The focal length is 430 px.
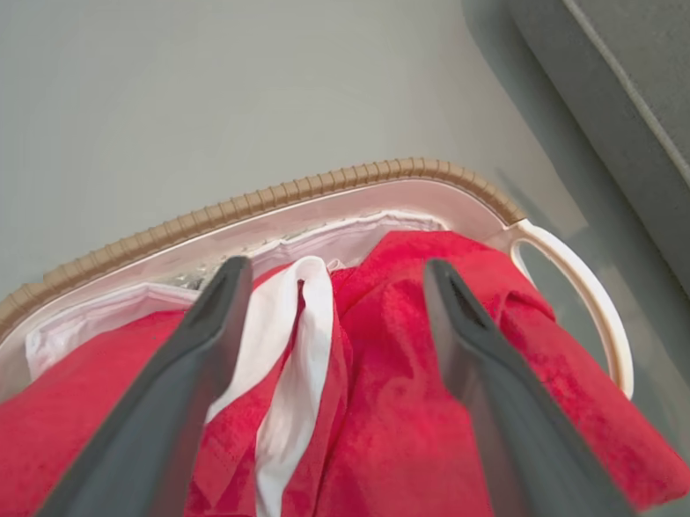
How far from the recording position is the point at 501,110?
48.0cm

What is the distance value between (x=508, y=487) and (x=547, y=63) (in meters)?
0.463

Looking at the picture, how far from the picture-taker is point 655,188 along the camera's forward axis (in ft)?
1.249

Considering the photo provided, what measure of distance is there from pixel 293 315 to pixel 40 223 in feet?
0.790

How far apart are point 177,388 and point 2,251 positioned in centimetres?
32.4

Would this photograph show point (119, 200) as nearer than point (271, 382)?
No

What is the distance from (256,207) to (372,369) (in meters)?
0.105

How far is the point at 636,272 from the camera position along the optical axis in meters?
0.467

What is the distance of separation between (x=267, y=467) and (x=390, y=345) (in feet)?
0.281

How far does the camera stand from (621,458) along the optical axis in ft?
0.627

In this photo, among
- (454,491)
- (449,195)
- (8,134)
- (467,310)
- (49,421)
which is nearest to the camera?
(467,310)

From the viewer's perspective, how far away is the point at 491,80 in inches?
19.23

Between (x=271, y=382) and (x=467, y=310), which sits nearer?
(x=467, y=310)

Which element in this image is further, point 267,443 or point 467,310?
point 267,443

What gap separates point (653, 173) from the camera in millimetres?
375

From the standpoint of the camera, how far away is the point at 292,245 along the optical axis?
0.259m

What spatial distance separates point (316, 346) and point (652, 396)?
0.397 meters

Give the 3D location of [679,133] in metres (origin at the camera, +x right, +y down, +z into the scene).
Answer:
(0.265, -0.099, 0.340)

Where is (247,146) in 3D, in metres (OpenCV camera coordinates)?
(-0.087, -0.102, 0.382)

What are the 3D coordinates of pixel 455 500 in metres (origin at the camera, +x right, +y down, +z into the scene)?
(0.052, 0.115, 0.205)

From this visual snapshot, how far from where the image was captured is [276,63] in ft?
1.359

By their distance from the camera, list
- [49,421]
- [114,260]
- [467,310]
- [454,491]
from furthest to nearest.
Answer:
[454,491]
[114,260]
[49,421]
[467,310]

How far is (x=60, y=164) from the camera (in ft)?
1.084
